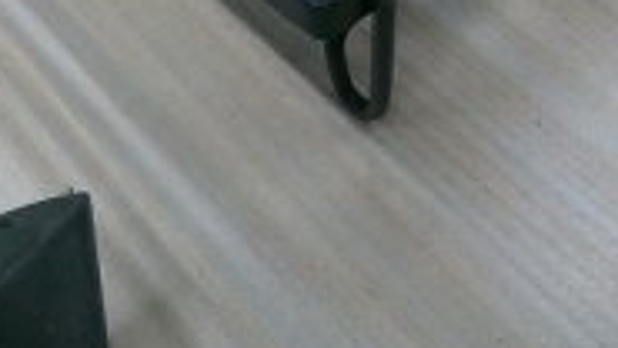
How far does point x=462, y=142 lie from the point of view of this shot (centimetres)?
11.1 centimetres

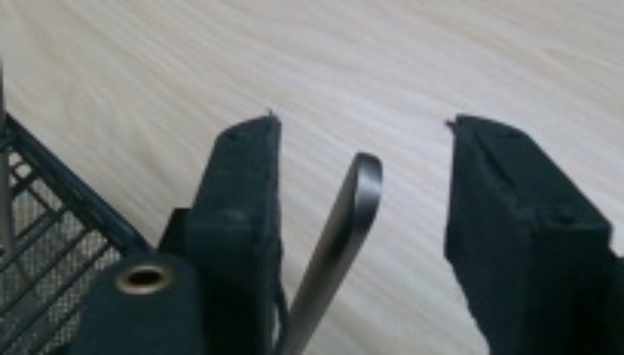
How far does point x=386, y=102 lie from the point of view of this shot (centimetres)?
34.7 centimetres

